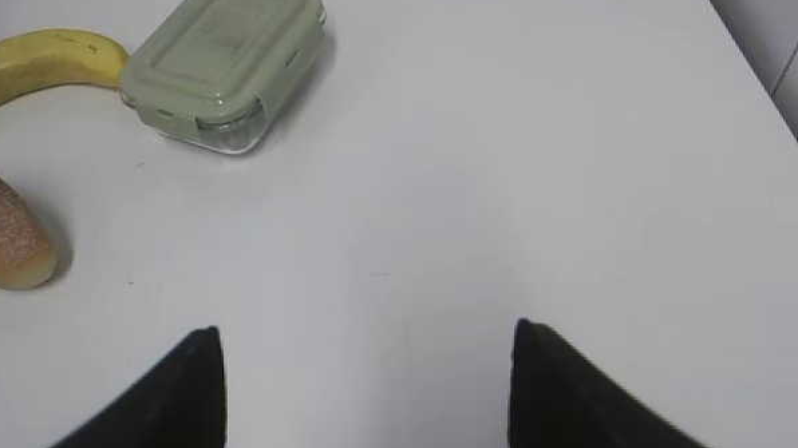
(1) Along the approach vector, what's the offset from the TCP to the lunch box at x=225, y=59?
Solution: 0.341 meters
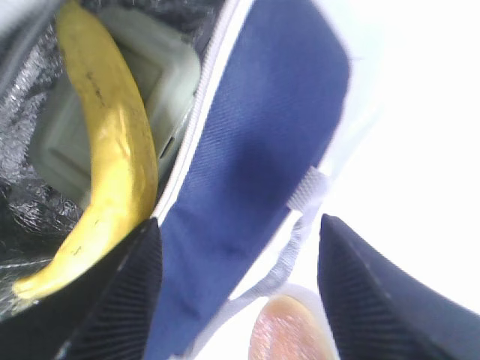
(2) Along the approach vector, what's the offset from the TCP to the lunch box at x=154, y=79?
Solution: 0.168 meters
